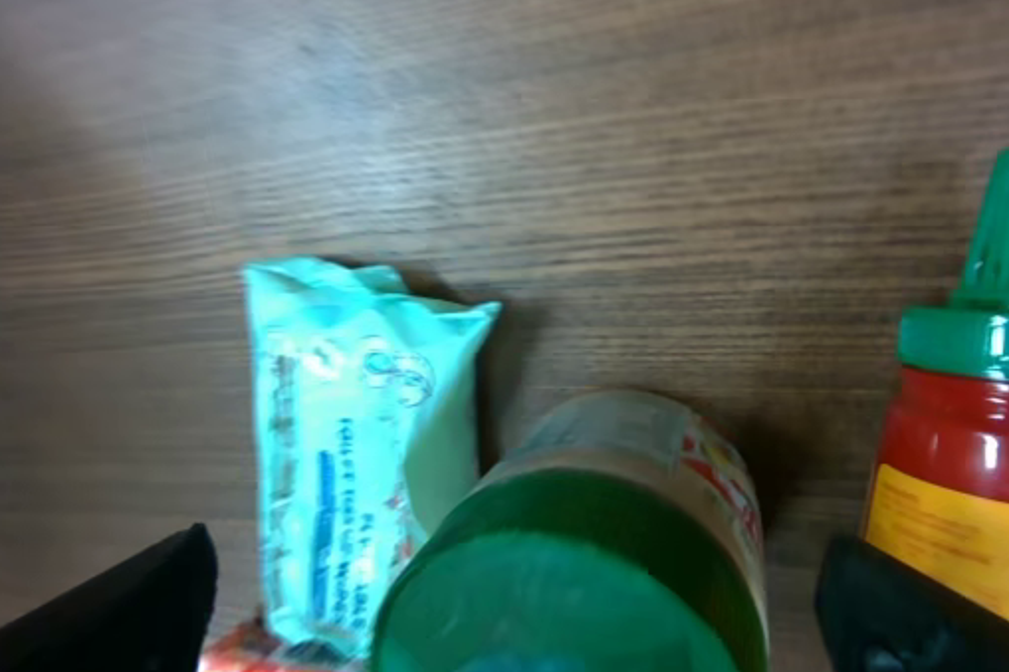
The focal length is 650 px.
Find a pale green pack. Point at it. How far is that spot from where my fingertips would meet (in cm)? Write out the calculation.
Where the fingertips would meet: at (513, 563), depth ≈ 9.5 cm
Pale green pack: at (365, 349), depth ≈ 16.6 cm
Forward = object depth − fingertip depth = 16.6 − 9.5 = 7.1 cm
Right of the fingertips ≈ -3.8 cm
Down from the fingertips ≈ -2.9 cm
Total distance = √(forward² + right² + down²) = √(7.1² + (-3.8)² + (-2.9)²) = 8.6 cm
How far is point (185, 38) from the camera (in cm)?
20.5
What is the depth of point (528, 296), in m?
0.18
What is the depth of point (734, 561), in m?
0.11
